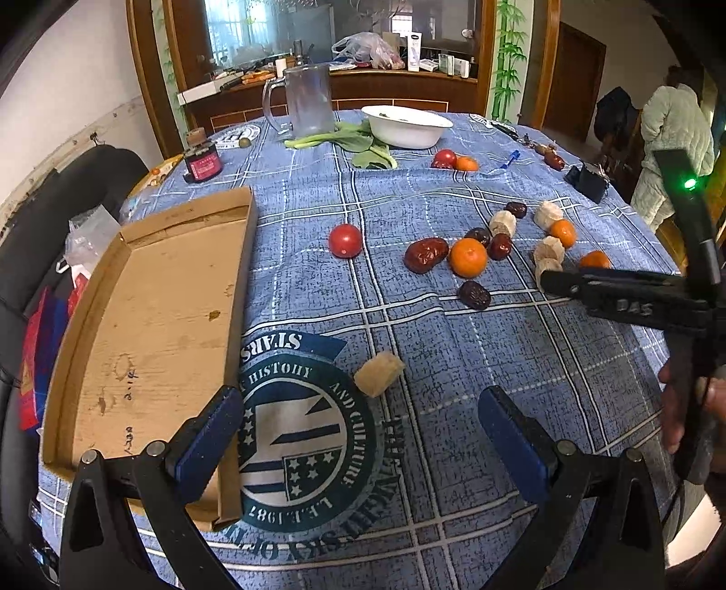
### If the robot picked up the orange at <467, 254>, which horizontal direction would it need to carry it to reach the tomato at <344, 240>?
left

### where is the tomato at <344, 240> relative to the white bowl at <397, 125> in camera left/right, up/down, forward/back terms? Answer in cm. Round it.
left: 7 / down: 21 / back: 12

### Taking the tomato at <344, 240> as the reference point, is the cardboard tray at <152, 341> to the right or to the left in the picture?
left

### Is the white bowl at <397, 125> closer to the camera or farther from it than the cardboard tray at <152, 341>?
farther

